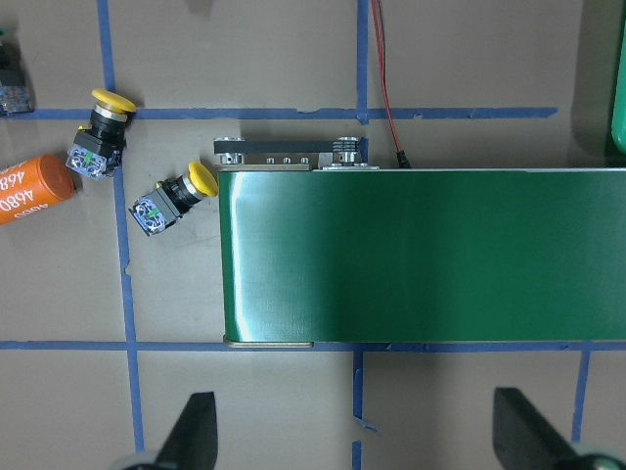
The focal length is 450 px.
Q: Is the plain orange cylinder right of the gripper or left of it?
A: left
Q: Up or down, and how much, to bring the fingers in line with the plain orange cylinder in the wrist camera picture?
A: up 77 mm
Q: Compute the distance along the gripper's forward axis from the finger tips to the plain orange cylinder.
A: roughly 254 mm
